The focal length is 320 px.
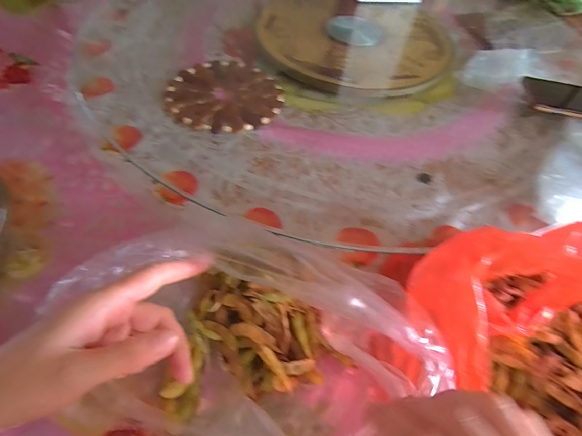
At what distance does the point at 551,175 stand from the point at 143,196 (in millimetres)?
471

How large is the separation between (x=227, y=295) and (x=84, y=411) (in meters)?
0.13

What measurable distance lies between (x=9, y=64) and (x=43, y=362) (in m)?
0.52

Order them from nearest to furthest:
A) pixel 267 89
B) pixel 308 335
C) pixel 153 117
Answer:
pixel 308 335 → pixel 153 117 → pixel 267 89

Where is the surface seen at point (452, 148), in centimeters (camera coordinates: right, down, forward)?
(21.0, -9.0, 42.0)

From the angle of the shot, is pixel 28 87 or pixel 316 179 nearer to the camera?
pixel 316 179

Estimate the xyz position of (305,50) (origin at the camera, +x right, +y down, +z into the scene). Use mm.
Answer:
(22, -260, 503)

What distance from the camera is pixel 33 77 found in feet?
1.54

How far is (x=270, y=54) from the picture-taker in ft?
1.60

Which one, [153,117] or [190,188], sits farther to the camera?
[153,117]

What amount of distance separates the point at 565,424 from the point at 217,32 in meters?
0.66

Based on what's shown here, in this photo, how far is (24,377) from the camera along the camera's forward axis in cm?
16.6

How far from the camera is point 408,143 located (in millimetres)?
416

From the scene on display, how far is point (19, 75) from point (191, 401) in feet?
1.74

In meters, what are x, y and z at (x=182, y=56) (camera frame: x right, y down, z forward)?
(-0.171, -0.253, 0.509)

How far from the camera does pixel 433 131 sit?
43.1 cm

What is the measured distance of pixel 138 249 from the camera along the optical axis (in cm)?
22.8

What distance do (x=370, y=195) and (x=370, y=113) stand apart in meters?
0.14

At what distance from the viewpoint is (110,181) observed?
14.58 inches

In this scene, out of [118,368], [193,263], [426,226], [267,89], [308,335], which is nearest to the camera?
[118,368]

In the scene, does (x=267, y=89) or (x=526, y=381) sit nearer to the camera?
(x=526, y=381)

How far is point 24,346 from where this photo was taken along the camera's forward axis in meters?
0.17

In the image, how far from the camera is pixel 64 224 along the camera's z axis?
1.125ft
